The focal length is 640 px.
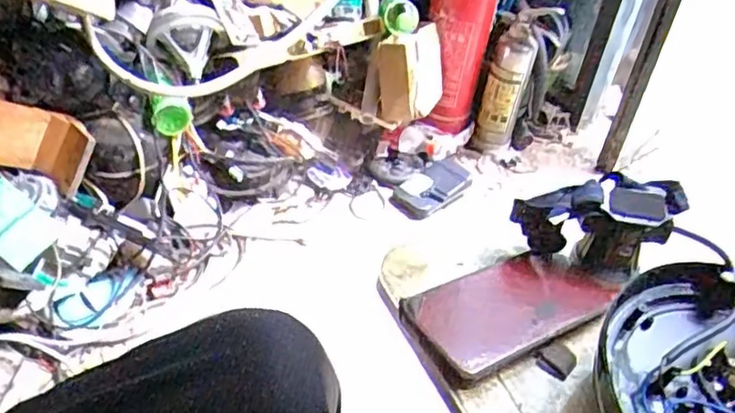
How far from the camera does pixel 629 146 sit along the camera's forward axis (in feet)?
5.105

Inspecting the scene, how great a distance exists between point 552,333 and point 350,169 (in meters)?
0.953

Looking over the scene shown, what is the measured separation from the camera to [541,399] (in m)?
0.448

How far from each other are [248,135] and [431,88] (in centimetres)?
38.1

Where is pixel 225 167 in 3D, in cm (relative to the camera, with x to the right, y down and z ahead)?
(-27.5, -7.5, 124.2)

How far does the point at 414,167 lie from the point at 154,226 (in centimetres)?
58.8

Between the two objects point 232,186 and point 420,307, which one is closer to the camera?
point 420,307

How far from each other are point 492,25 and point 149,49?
2.363 feet

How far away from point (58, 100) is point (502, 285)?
0.950 meters

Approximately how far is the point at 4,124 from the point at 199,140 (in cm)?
33.0

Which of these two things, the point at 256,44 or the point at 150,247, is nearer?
the point at 150,247

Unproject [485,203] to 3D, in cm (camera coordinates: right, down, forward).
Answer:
(26.8, -0.7, 146.0)

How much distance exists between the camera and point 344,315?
1.166 meters

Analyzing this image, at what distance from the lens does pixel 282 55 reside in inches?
49.39

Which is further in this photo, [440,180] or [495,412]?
[440,180]

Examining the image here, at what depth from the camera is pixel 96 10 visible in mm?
1031

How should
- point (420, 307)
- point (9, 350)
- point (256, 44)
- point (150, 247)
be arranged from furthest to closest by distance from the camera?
point (256, 44), point (150, 247), point (9, 350), point (420, 307)

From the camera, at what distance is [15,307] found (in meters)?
0.991

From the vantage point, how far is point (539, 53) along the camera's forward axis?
1.445m

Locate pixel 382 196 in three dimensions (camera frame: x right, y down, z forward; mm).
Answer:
(32, -20, 1372)

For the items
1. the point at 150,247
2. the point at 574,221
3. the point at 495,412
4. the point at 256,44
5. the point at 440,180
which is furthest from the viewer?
the point at 440,180

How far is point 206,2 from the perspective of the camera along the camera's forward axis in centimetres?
120.8

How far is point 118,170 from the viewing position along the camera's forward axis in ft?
3.755
